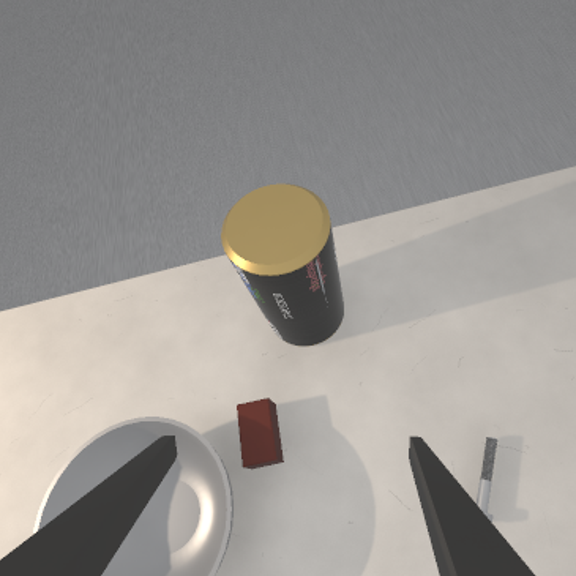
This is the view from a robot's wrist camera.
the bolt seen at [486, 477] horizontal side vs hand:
right
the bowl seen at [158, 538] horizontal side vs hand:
left
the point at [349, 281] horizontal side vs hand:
right
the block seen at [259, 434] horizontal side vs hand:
left
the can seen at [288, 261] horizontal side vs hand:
left
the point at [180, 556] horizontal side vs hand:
left
